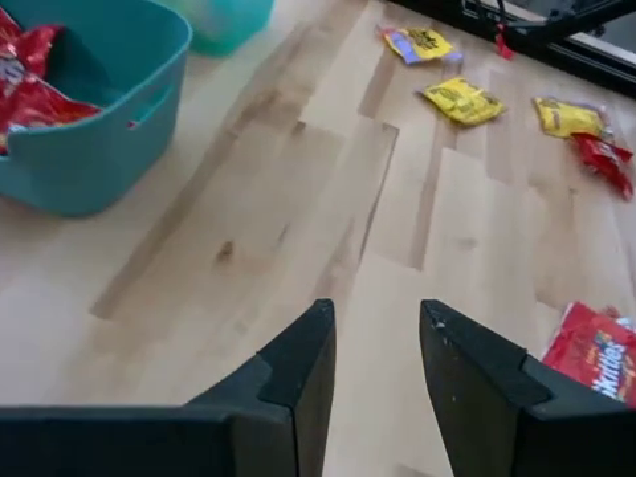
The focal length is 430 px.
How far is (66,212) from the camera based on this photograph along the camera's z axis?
256 mm

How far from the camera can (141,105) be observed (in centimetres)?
24.7

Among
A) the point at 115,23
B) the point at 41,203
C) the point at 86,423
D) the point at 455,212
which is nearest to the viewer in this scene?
the point at 86,423

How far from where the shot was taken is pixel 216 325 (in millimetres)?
243

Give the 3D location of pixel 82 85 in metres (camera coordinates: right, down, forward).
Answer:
(-0.177, -0.115, 0.331)

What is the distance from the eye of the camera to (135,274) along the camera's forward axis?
0.251 meters

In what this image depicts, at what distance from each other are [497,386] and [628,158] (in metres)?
0.518

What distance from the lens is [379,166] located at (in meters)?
0.360

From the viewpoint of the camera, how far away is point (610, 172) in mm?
423

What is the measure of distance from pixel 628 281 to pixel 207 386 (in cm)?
33.8

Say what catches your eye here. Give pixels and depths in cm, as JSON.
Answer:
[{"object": "teal bin", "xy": [70, 158], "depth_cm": 21.9}, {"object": "red packet", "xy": [608, 358], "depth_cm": 27.4}, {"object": "table", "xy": [244, 227], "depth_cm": 28.9}]

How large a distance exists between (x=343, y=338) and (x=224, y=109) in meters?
0.218

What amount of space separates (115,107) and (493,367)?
21.4cm

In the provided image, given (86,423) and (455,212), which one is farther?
(455,212)

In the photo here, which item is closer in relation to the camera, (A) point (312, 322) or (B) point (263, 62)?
(A) point (312, 322)

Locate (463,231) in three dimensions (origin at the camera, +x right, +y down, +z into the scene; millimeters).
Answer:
(115, -6, 334)

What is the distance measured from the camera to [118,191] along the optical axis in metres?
0.271

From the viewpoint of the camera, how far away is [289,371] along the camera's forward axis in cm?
6.8
